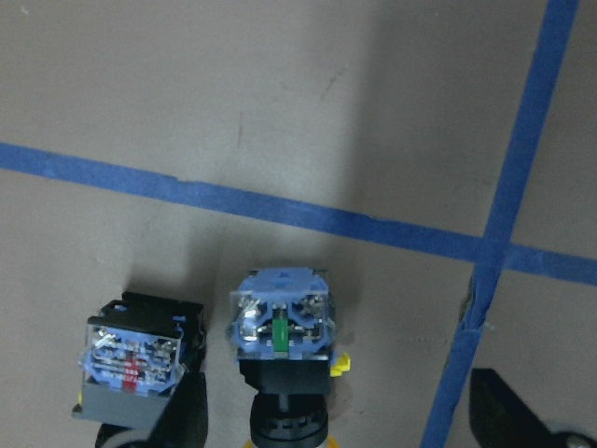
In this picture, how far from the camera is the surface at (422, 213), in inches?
I'd say 6.3 inches.
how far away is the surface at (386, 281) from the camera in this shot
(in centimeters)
Looks like 16.8 centimeters.
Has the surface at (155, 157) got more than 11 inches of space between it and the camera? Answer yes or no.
no
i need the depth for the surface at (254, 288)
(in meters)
I'd say 0.147 meters.
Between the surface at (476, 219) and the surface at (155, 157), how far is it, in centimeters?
Roughly 12.1 centimeters.
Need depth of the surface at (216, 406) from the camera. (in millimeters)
It's 186 millimeters away.
